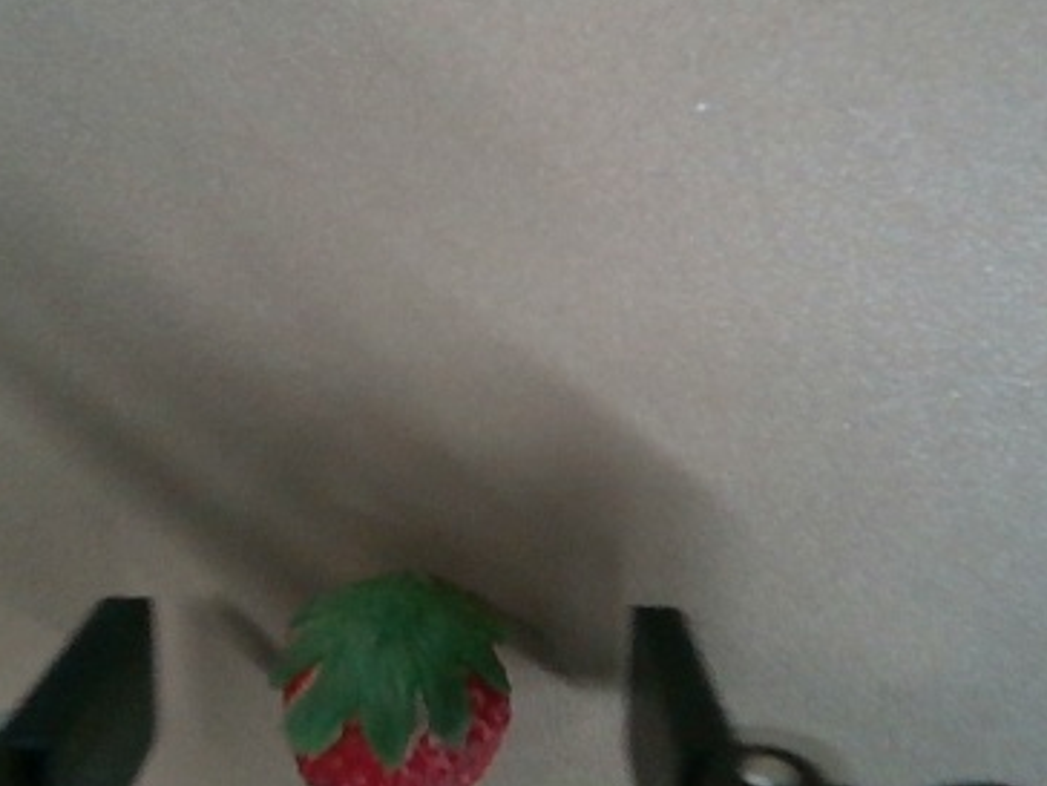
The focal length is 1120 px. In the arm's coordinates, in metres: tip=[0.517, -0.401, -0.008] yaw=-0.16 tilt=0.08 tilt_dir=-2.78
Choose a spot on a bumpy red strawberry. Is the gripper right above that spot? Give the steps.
Bumpy red strawberry: pixel (392, 698)
Going straight down, the gripper lands at: (390, 693)
Error right in the image ≈ 0.003 m
Error up in the image ≈ 0.010 m
Image right, in the arm's axes = (cos(yaw), sin(yaw)) = (cos(-0.16), sin(-0.16)) = (0.987, -0.159)
Image up, in the arm's axes = (-sin(yaw), cos(yaw)) = (0.159, 0.987)
Move = error right × image right + error up × image up = 0.003 × (0.987, -0.159) + 0.010 × (0.159, 0.987) = (0.005, 0.009) m
Goal = tip + move = (0.517, -0.401) + (0.005, 0.009) = (0.522, -0.392) m
Length of the move = √(0.005² + 0.009²) = 0.010 m
Lined up (within 0.02 m)? 0.010 < 0.02, so yes
